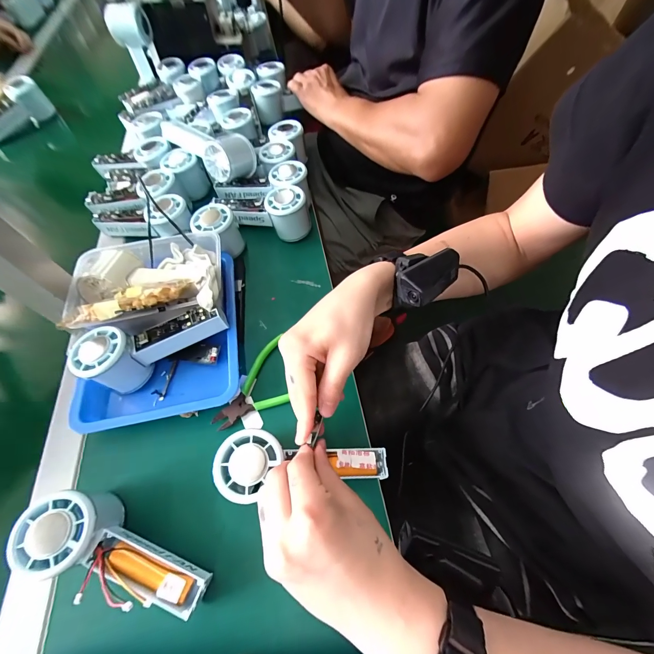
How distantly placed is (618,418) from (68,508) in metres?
0.434

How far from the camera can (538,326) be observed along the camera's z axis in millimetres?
356

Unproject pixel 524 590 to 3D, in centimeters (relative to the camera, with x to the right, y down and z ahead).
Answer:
(19.3, 25.8, 30.1)

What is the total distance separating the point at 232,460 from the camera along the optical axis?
10.23 inches

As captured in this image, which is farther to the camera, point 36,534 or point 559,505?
point 559,505

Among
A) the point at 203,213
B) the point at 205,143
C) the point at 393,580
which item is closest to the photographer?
the point at 393,580

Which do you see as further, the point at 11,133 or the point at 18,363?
the point at 11,133

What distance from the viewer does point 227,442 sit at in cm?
26.7

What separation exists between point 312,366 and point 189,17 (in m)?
0.830

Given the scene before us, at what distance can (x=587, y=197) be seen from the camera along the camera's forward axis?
0.813 ft

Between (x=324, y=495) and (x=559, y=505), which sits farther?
(x=559, y=505)

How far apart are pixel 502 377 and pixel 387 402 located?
0.141 meters

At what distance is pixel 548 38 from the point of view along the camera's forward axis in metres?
0.790

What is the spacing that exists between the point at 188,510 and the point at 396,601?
0.213 metres

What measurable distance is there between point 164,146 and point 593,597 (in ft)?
2.507

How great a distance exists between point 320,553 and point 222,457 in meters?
0.120

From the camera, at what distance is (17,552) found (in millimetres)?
232

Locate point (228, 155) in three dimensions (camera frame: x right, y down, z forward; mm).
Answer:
(-140, -243, 435)

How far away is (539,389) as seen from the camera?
0.321 m

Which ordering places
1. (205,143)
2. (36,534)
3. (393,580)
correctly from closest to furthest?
(393,580) < (36,534) < (205,143)

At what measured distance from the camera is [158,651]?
25.3 centimetres

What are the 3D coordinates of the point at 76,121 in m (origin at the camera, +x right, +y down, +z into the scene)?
(-1.020, -0.838, 1.250)

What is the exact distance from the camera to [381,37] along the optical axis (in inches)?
20.74
